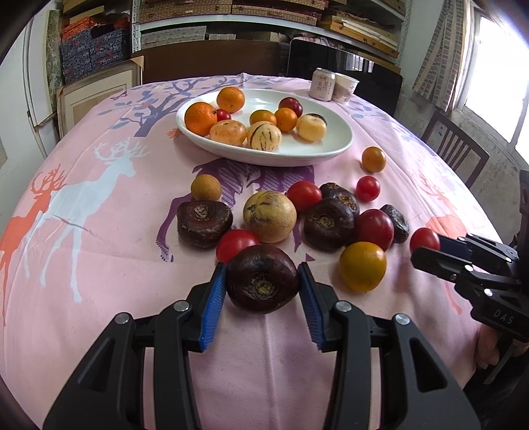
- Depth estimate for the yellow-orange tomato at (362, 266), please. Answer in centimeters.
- 12.2 centimeters
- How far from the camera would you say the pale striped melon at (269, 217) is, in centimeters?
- 13.8 centimeters
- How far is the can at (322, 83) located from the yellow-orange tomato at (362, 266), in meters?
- 0.508 meters
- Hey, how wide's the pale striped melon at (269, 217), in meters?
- 0.039 meters
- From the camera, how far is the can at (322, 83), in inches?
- 17.2 inches
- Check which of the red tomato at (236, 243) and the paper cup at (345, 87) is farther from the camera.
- the paper cup
